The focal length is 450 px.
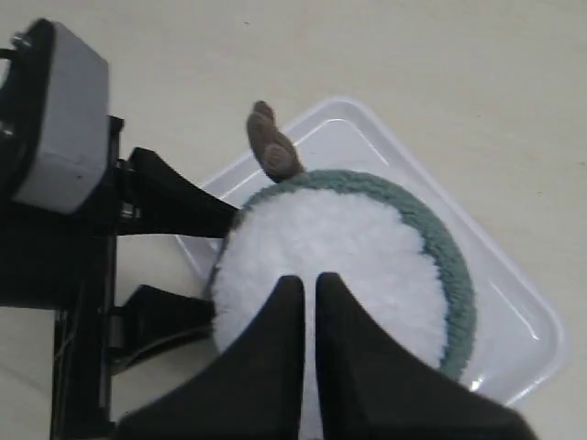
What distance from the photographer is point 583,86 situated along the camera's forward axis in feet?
1.296

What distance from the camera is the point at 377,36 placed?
0.433 metres

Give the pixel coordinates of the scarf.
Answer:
(454,275)

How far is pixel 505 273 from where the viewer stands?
340 millimetres

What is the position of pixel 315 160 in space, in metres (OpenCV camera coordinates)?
(0.020, -0.036, 0.392)

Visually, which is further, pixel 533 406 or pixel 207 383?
pixel 533 406

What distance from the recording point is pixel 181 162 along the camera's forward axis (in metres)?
0.403

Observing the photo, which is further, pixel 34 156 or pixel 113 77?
pixel 113 77

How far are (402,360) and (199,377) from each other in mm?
32

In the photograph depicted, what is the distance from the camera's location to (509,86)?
401 millimetres

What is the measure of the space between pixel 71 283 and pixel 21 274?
17mm

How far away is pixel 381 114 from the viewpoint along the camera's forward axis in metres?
0.402

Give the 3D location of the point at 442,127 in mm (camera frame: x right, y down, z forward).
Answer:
(130, -65, 393)

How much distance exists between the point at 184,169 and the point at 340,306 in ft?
1.073

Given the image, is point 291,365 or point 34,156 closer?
point 291,365

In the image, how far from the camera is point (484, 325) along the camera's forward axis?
13.06 inches

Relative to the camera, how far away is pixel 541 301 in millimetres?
328

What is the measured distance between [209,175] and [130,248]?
3.53 inches
